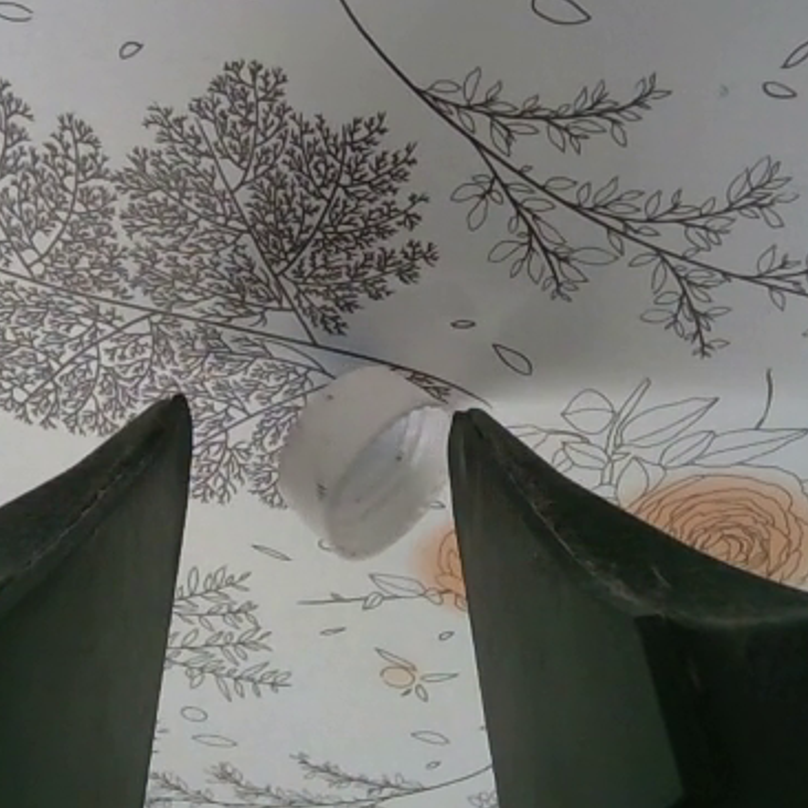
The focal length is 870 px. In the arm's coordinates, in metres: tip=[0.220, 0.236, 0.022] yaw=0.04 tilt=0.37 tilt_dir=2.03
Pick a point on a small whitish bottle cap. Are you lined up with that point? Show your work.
Small whitish bottle cap: at (365, 444)
Where the gripper would land: (326, 395)
Error right in the picture: about 0.008 m
Error up in the picture: about -0.005 m
Picture right, in the arm's axes = (cos(yaw), sin(yaw)) = (cos(0.04), sin(0.04)) = (0.999, 0.040)
Picture up, in the arm's axes = (-sin(yaw), cos(yaw)) = (-0.040, 0.999)
Move = error right * picture right + error up * picture up = 0.008 * (0.999, 0.040) + (-0.005) * (-0.040, 0.999) = (0.008, -0.005) m
Target = tip + move = (0.220, 0.236) + (0.008, -0.005) = (0.228, 0.231) m
Distance to move = sqrt(0.008^2 + (-0.005)^2) = 0.009 m
Lined up (within 0.02 m)? 0.009 < 0.02, so yes
